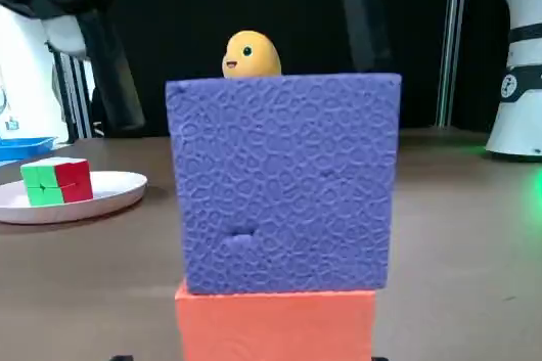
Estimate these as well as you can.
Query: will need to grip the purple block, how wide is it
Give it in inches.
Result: 2 in
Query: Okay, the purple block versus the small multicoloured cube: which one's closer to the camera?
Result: the purple block
